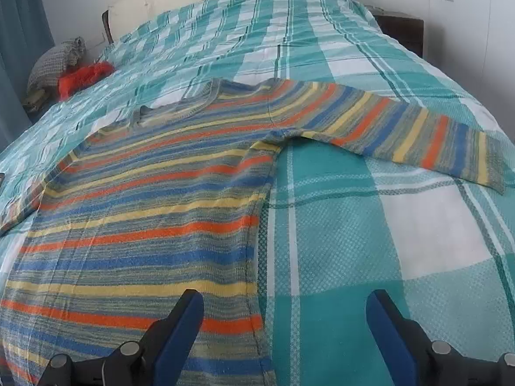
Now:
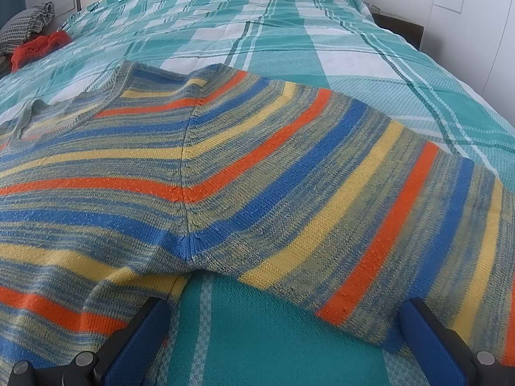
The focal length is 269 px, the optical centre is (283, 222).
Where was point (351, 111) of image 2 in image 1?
[345, 91]
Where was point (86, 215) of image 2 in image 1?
[229, 140]
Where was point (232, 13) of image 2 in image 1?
[260, 35]
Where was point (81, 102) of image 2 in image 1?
[186, 103]
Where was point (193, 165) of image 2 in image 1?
[276, 118]
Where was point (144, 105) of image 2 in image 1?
[237, 100]
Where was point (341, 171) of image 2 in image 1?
[341, 114]
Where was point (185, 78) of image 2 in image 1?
[255, 86]
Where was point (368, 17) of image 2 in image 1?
[371, 22]
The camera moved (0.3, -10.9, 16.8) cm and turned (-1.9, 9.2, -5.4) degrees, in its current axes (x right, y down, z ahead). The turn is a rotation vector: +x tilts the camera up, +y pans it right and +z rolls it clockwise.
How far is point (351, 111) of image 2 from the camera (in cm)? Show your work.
Same point in image 1: (345, 91)
Lens distortion: too large to triangulate
Depth: about 16.7 cm
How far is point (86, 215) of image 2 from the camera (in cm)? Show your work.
Same point in image 1: (229, 140)
Lens distortion: too large to triangulate
Depth: about 11.1 cm
